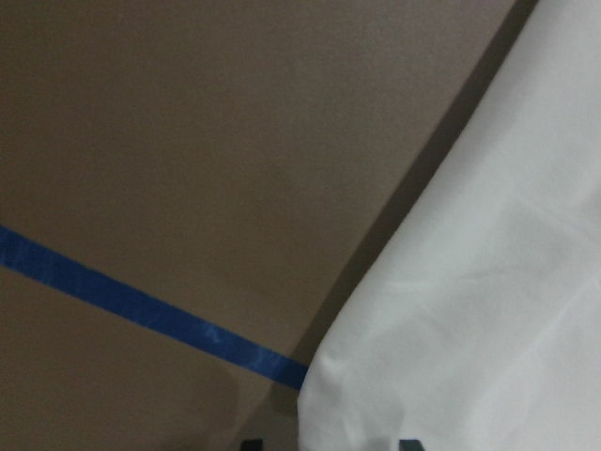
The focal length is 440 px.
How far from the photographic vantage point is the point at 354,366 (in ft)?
0.574

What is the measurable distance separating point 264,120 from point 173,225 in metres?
0.045

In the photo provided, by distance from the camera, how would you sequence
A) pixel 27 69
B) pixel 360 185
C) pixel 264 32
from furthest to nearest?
pixel 360 185
pixel 264 32
pixel 27 69

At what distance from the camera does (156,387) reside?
154 mm

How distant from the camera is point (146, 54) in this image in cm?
12.7

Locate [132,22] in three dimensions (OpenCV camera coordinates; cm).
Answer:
(-4.8, -5.8, 12.3)

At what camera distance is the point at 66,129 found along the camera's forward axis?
0.405 feet

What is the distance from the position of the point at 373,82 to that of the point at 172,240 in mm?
88

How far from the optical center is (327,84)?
0.148m

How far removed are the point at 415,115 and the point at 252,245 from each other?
0.078m

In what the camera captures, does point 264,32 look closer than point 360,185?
Yes

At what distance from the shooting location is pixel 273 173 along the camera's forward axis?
149 mm

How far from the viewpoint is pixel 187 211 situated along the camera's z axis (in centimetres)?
14.1

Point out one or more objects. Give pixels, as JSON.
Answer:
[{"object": "cloth", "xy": [470, 309]}]

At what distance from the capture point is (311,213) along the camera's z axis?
0.515ft

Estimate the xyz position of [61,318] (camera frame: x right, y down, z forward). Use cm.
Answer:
(-7.4, 2.8, 13.5)

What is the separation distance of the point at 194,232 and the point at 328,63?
72mm

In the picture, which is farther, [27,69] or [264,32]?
[264,32]
